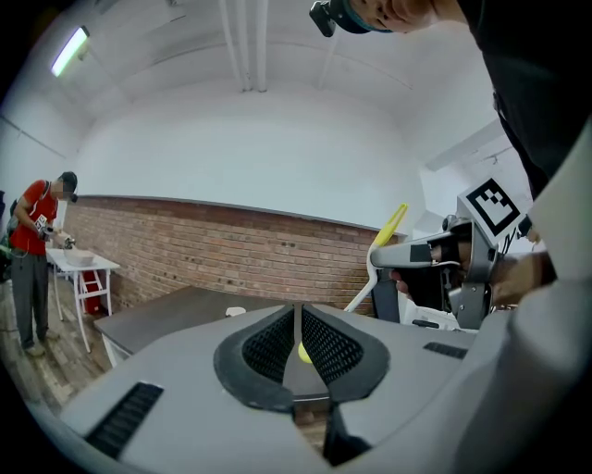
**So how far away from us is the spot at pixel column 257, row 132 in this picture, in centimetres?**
102.2 centimeters.

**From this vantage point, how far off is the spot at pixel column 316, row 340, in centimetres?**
8.5 centimeters.

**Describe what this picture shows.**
A wide-angle view from a gripper shows its dark jaws over a table, a second gripper device at the right beside a white tool with a yellow end, a person leaning in from above, and someone in a red top standing at a small white table by a brick and white wall.

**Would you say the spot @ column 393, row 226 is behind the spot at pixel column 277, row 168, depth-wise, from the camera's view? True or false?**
False.

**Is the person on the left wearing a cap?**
Yes, a dark cap.

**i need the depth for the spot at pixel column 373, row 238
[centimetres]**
122.1 centimeters.

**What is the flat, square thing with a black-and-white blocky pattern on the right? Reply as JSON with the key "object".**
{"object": "fiducial marker"}

